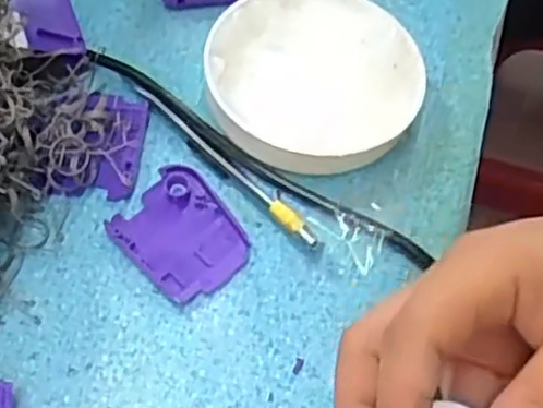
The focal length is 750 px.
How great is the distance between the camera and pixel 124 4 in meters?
0.42

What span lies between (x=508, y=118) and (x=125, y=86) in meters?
1.14

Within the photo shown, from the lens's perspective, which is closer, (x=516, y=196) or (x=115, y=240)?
(x=115, y=240)

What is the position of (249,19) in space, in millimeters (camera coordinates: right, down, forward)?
(-12, -96, 396)

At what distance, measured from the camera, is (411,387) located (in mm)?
227

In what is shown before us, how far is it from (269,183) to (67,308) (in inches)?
4.43

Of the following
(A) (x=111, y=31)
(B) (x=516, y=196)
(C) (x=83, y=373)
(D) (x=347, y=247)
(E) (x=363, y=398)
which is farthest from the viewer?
(B) (x=516, y=196)

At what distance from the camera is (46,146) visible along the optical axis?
1.106 ft

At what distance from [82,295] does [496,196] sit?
0.80 meters

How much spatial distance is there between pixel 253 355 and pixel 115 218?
0.09 meters

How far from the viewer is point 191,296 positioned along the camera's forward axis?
0.34 m

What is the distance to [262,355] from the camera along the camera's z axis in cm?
32.9

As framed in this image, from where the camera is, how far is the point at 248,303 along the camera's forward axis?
1.110 feet

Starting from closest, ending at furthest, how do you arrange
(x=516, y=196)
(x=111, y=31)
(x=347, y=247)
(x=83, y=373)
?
(x=83, y=373)
(x=347, y=247)
(x=111, y=31)
(x=516, y=196)

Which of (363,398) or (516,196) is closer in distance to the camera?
(363,398)

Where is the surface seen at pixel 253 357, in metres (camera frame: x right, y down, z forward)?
(-0.008, 0.067, 0.327)

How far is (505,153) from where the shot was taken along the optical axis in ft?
4.33

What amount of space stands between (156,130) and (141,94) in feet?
0.07

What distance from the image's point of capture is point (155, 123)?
381 millimetres

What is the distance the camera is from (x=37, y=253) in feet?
1.11

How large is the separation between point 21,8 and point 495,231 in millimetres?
247

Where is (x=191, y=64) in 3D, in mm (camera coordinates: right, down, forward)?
(-44, -75, 404)

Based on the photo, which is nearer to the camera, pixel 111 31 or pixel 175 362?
pixel 175 362
